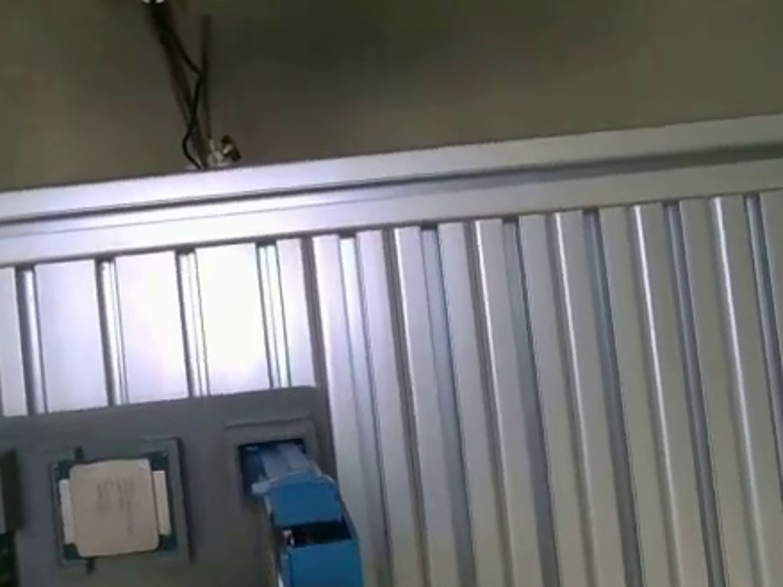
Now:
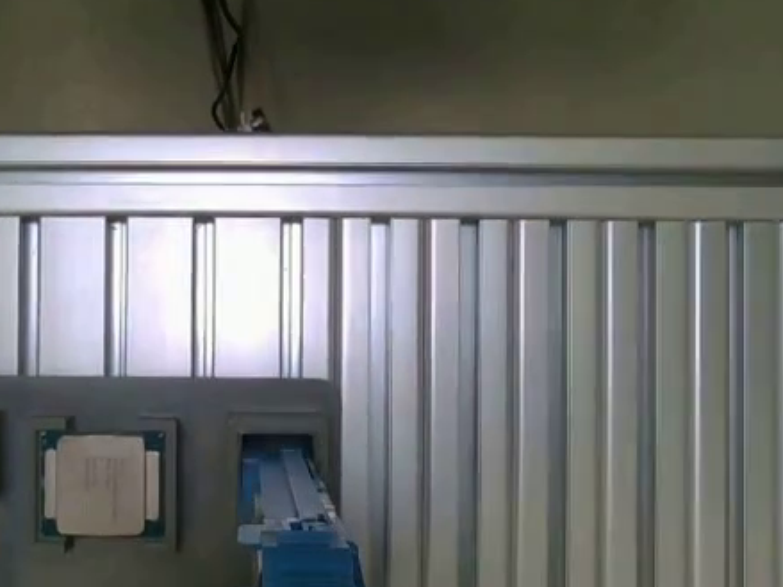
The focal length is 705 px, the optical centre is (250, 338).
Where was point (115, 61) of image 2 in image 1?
[83, 103]
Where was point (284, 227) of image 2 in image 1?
[259, 250]
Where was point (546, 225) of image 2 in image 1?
[499, 223]
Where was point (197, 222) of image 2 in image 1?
[179, 254]
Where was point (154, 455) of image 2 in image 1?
[160, 474]
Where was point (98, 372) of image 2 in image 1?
[103, 402]
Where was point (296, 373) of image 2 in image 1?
[286, 383]
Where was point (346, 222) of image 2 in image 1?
[316, 240]
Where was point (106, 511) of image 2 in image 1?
[121, 531]
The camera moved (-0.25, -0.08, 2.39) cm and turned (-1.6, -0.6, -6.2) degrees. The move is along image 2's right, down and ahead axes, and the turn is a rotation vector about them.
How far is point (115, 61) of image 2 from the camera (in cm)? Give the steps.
Match in image 1: (83, 103)
Lens distortion: small
With the camera's turn undone = (83, 103) rotated by (1.6, 0.6, 6.2) degrees = (117, 65)
Shift in y = 65 - 61 = 4 px, too small to triangulate
Estimated depth ≈ 115.2 cm
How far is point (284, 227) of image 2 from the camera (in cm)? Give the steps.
Match in image 1: (259, 250)
Lens distortion: small
With the camera's turn undone = (259, 250) rotated by (1.6, 0.6, 6.2) degrees = (277, 232)
Shift in x = 277 - 284 = -7 px, too small to triangulate
Estimated depth ≈ 31.7 cm
